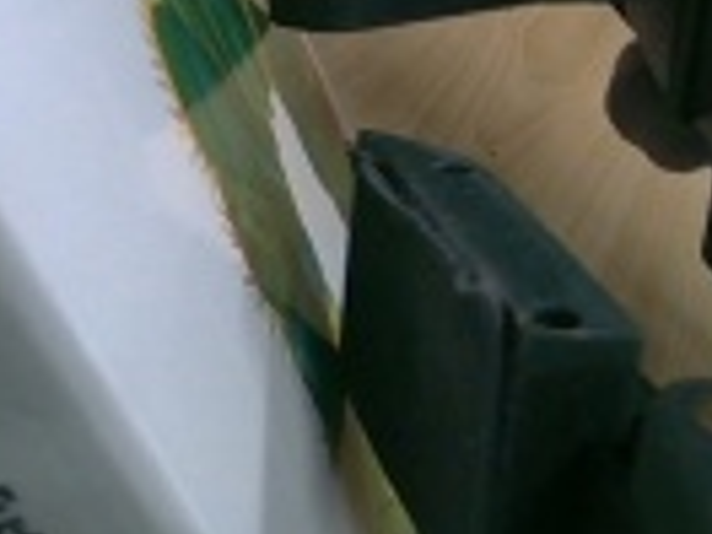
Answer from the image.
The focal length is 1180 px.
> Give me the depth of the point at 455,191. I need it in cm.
Roughly 10 cm
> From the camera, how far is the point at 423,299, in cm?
Roughly 9 cm
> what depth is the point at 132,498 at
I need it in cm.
Roughly 6 cm
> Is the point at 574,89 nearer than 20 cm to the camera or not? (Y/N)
N
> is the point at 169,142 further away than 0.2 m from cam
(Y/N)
N
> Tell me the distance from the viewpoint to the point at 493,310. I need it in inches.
Roughly 3 in
